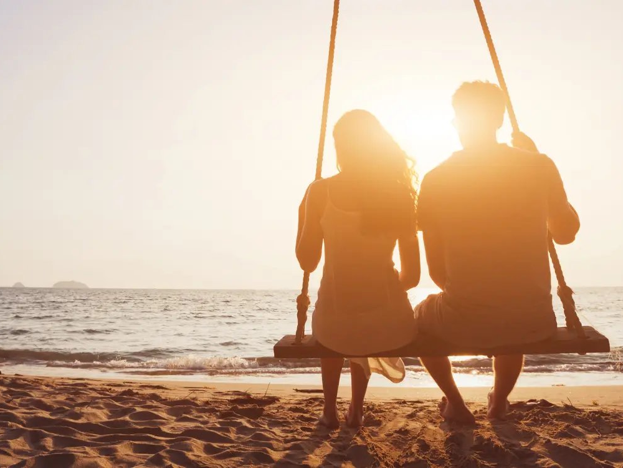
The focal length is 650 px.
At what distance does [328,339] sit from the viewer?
316 cm

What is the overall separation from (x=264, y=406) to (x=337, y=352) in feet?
5.27

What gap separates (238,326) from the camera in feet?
56.7

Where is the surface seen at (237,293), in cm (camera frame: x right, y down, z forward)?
(-758, 606, 6571)

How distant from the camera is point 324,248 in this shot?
323 cm

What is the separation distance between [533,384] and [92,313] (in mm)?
18486

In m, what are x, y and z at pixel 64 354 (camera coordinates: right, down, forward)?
(-3.93, 1.92, 10.01)

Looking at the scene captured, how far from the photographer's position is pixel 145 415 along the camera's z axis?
3.93 meters

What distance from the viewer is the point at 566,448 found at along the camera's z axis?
3156 millimetres

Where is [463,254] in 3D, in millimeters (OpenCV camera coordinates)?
(678, 91, 2995)

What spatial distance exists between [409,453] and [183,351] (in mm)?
8409

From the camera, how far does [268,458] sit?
2.99 meters

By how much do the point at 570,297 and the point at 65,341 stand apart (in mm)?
11136

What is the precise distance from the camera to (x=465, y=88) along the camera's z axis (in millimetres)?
3192

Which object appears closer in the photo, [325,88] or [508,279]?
[508,279]

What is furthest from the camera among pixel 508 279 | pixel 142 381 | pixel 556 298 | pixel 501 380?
pixel 556 298

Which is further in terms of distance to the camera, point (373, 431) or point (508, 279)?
point (373, 431)

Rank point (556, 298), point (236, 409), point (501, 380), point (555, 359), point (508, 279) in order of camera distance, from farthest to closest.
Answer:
point (556, 298)
point (555, 359)
point (236, 409)
point (501, 380)
point (508, 279)

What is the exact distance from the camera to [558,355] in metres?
10.2

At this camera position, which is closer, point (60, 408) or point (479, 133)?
point (479, 133)

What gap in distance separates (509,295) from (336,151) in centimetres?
104

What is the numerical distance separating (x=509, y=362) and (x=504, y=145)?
3.70 feet

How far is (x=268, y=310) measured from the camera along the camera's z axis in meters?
27.5
